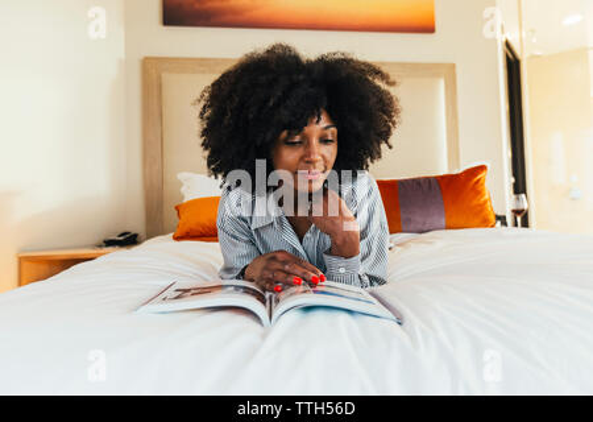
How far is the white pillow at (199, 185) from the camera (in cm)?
237.5
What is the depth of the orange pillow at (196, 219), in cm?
203.7
